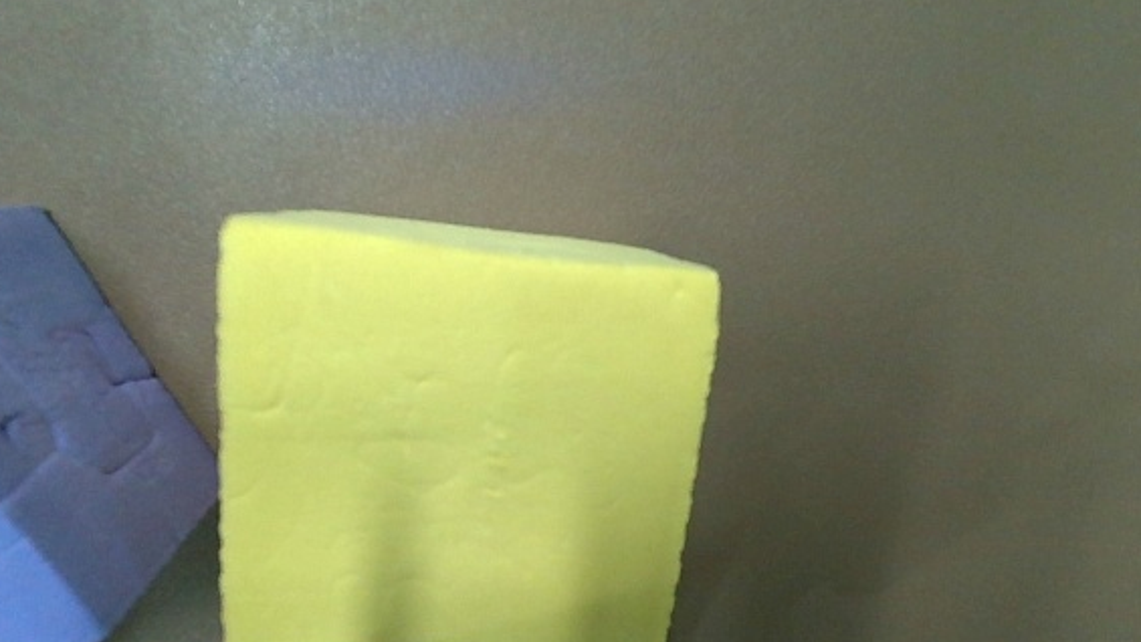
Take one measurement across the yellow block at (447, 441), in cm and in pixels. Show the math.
Real span ≈ 6.1 cm
Edges: (223, 431), (695, 454)
Apparent span = √((695 - 223)² + (454 - 431)²) = 473 px
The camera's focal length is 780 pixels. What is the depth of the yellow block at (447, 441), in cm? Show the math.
Distance from the camera = focal length × real span / apparent span = 780 × 6.1 / 473 = 10.1 cm
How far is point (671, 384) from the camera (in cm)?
10.2
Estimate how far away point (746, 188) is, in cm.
15.1
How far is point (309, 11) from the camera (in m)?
0.136
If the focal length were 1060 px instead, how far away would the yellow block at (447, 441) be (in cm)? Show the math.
Distance from the camera = focal length × real span / apparent span = 1060 × 6.1 / 473 = 13.7 cm
